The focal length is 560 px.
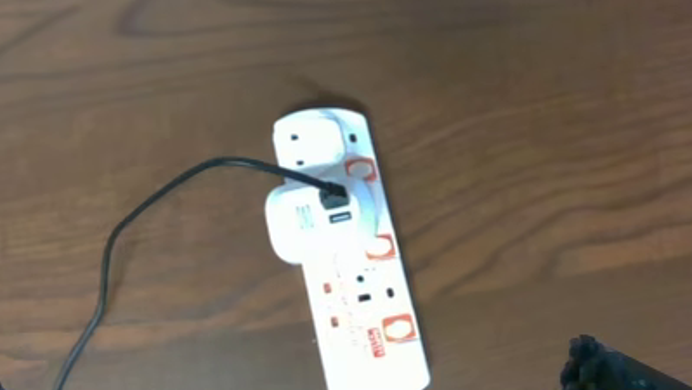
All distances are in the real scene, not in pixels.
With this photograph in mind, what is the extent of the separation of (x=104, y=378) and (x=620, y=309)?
360mm

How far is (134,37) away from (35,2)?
0.321ft

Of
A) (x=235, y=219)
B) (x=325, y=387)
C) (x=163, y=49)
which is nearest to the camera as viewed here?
(x=325, y=387)

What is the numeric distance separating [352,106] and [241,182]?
0.103m

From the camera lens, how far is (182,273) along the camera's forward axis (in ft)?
1.312

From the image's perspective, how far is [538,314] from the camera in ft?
1.333

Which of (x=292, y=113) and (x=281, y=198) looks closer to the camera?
(x=281, y=198)

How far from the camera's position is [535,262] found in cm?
41.5

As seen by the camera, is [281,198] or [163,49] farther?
[163,49]

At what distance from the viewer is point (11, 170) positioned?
0.413 metres

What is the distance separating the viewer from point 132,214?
0.407 metres

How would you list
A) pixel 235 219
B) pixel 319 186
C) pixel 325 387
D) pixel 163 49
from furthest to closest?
pixel 163 49 → pixel 235 219 → pixel 325 387 → pixel 319 186

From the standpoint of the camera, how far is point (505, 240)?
419 mm

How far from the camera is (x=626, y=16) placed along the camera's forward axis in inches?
18.36

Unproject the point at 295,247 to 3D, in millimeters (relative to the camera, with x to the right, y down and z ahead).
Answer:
(-32, 33, 353)

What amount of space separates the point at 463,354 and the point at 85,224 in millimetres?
290

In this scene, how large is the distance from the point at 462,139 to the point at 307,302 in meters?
0.166

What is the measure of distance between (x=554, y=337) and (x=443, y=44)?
227 millimetres

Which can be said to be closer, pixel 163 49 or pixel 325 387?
pixel 325 387

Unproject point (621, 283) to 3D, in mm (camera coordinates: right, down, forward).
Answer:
(185, 60, 415)

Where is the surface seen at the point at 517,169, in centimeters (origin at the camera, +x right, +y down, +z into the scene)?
(12.2, -1.9, 43.3)

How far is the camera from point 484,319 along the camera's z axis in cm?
40.4

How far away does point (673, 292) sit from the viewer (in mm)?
414
